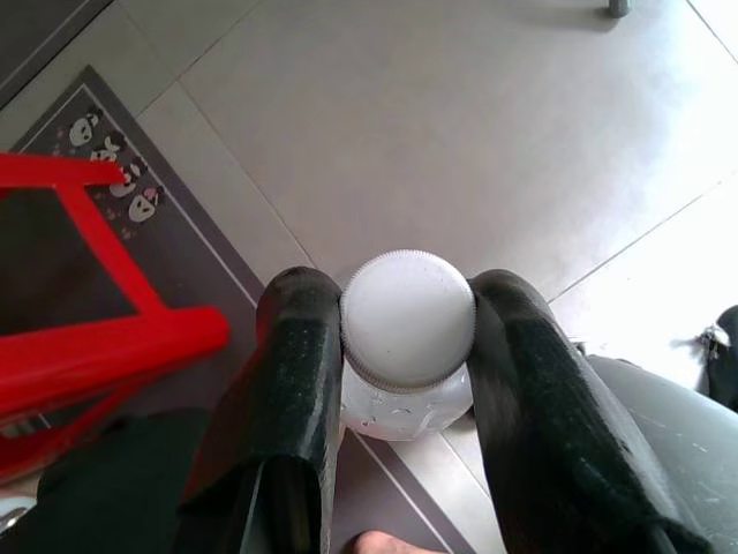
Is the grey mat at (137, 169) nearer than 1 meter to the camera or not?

yes

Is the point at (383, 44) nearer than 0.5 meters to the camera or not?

no

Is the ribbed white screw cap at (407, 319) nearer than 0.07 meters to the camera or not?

no

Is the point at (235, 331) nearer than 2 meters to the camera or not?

yes

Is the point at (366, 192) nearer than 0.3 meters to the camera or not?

no

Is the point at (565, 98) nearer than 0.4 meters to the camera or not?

no

